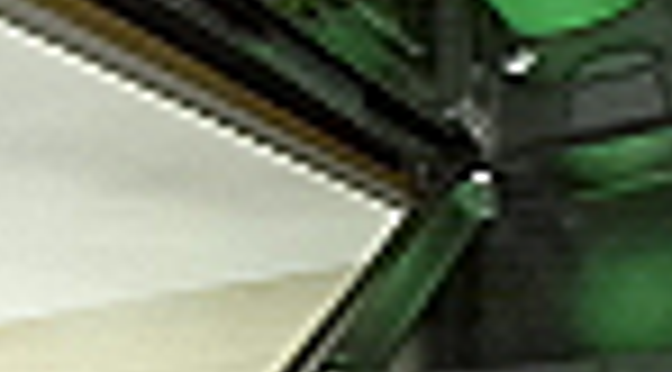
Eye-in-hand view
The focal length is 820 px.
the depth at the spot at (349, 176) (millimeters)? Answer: 816 millimeters.
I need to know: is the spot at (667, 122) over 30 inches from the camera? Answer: Nope.
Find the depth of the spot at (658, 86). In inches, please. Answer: Approximately 25.1 inches.
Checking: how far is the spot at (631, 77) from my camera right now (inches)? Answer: Approximately 25.7 inches.
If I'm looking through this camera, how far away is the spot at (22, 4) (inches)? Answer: About 19.2 inches.
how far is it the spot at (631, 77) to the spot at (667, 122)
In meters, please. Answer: About 0.056 meters, straight-line.
